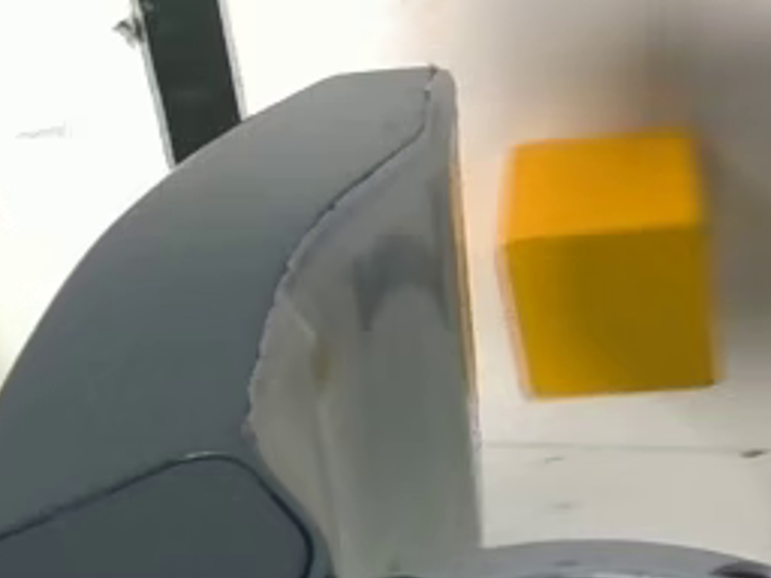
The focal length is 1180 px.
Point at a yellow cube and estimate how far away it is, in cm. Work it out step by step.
Location: (606, 218)
Opposite edges: (598, 140), (617, 389)
Apparent size = sqrt((617 - 598)^2 + (389 - 140)^2) = 250 px
Real size: about 5.3 cm
Distance = focal length * real size / apparent size = 1180 * 5.3 / 250 = 25.0 cm
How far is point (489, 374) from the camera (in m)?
0.295
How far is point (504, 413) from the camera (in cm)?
30.0
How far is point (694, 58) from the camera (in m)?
0.246
